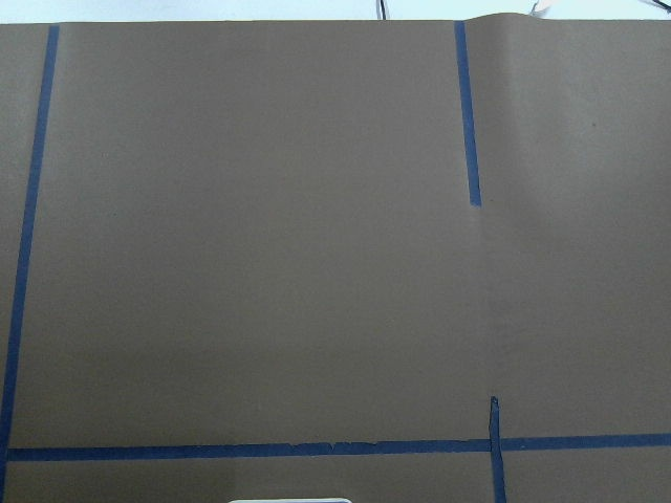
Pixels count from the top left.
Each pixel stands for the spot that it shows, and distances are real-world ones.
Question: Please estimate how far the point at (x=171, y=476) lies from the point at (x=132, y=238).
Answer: ~20.2 cm

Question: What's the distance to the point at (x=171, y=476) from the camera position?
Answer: ~38.8 cm

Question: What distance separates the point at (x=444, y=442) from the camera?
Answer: ~39.8 cm

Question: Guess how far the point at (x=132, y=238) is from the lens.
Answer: ~43.1 cm

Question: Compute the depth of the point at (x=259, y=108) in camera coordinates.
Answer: ~46.1 cm

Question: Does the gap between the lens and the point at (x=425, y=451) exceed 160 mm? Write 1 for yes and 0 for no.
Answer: 1

